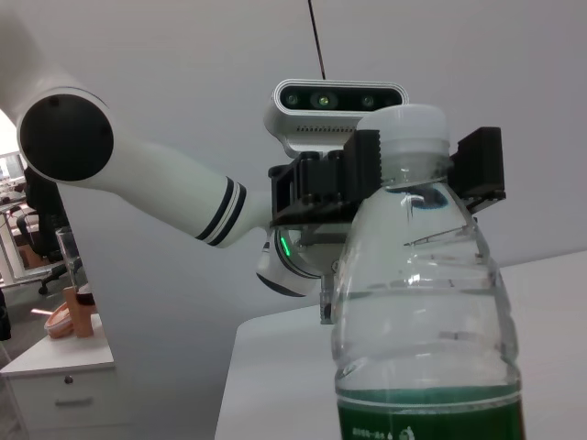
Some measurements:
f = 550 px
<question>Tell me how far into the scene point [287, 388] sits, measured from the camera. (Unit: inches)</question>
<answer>Seen from the camera, point [287, 388] lies at a depth of 23.7 in.</answer>
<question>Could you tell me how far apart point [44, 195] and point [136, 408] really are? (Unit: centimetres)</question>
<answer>Taking depth into account, point [44, 195] and point [136, 408] are 234.1 cm apart.</answer>
